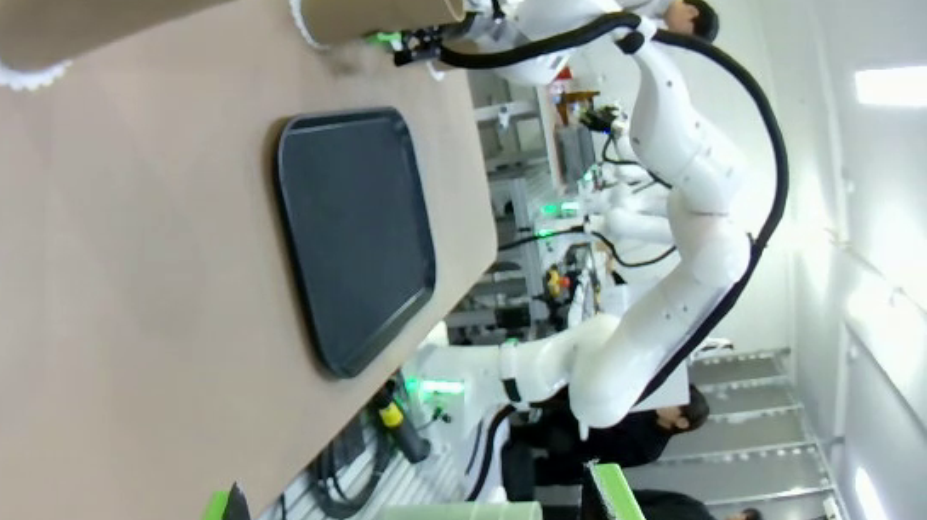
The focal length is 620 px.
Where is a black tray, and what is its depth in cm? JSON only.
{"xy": [351, 196], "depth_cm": 67.5}
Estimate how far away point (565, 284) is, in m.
2.569
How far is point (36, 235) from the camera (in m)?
0.317
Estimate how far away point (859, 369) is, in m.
3.195
